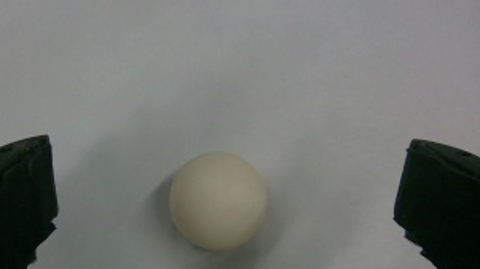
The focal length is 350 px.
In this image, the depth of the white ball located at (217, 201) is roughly 12.9 centimeters.
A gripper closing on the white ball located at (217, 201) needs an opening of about 3.9 centimeters.
